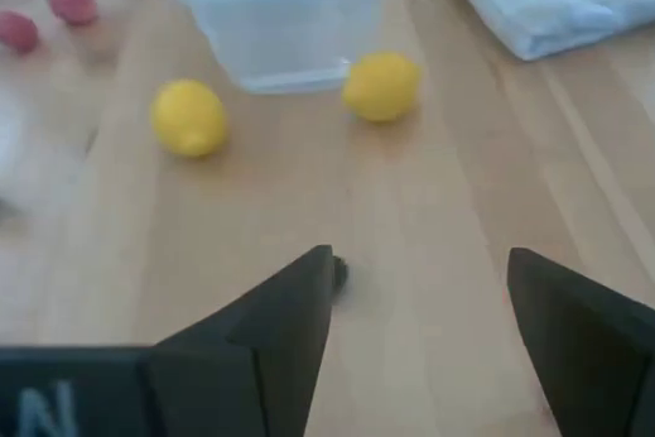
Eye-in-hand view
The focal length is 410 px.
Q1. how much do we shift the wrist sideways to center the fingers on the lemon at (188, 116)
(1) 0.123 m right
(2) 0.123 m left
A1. (2) 0.123 m left

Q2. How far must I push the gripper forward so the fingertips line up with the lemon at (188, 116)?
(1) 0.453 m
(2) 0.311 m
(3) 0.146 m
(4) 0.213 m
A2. (3) 0.146 m

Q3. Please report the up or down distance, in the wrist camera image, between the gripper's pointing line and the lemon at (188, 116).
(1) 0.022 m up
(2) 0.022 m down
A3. (1) 0.022 m up

